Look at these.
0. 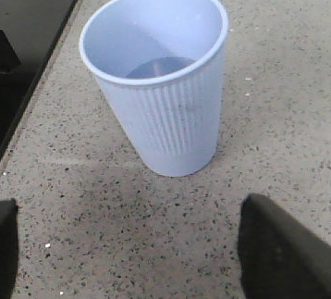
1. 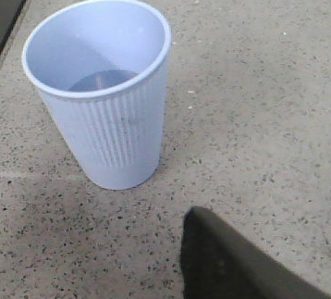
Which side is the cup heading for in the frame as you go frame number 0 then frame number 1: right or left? left
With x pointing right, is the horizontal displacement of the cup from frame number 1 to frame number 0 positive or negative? positive
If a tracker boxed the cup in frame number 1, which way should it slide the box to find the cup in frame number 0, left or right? right
